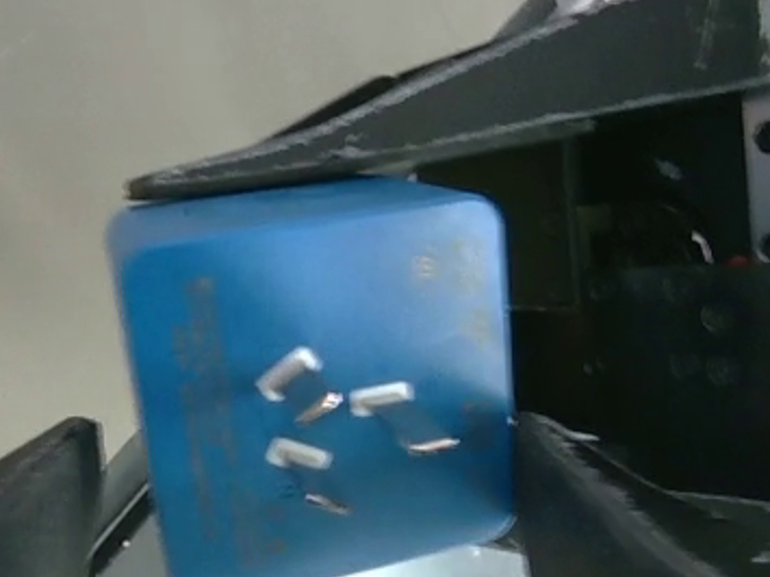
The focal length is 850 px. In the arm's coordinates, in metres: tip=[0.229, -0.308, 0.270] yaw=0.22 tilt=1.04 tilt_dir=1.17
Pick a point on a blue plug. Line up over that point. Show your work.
Blue plug: pixel (317, 330)
Where the gripper would land: (302, 435)
Offset right in the picture ≈ -0.012 m
Offset up in the picture ≈ 0.021 m
Picture right, in the arm's axes = (cos(yaw), sin(yaw)) = (cos(0.22), sin(0.22)) = (0.976, 0.218)
Picture up, in the arm's axes = (-sin(yaw), cos(yaw)) = (-0.218, 0.976)
Move = offset right × picture right + offset up × picture up = -0.012 × (0.976, 0.218) + 0.021 × (-0.218, 0.976) = (-0.016, 0.018) m
New position = tip + move = (0.229, -0.308) + (-0.016, 0.018) = (0.213, -0.290) m
Distance to move = √((-0.016)² + 0.018²) = 0.024 m
Already lined up (within 0.02 m)? 0.024 ≥ 0.02, so no
